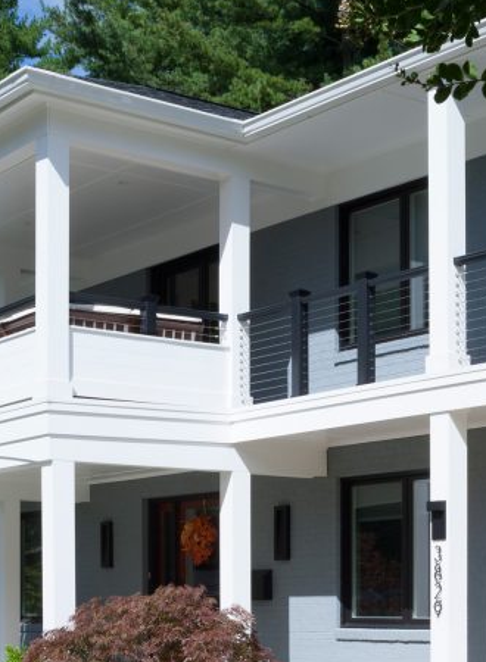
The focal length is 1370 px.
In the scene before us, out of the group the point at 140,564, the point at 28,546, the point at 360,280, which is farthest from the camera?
the point at 28,546

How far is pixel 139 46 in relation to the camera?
28.4 meters

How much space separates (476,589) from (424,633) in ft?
3.30

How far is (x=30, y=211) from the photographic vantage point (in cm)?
1752

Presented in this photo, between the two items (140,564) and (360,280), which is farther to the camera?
(140,564)

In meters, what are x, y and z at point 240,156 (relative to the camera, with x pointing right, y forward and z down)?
(-0.01, 15.40, -1.91)

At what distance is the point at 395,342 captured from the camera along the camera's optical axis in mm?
15118

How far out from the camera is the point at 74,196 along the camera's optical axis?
55.9ft

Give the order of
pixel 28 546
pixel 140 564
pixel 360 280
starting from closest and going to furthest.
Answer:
pixel 360 280, pixel 140 564, pixel 28 546

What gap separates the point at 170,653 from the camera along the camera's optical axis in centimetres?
1205

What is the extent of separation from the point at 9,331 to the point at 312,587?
452 cm

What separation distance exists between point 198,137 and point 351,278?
259 centimetres

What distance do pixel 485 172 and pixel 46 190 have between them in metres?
4.51

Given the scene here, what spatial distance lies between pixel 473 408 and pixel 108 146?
15.8 feet

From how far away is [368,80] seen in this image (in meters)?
13.3

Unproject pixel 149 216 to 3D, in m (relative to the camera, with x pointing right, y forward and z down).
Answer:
(-1.20, 18.06, -1.46)

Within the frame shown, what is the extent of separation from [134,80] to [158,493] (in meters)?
13.1

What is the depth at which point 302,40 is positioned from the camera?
27.2 m

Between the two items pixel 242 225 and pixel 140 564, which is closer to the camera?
pixel 242 225

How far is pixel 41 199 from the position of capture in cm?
1394

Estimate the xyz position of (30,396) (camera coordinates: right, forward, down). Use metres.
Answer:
(-2.16, 14.09, 0.68)

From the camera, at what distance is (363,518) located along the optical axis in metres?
15.5

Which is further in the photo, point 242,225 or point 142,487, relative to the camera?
point 142,487
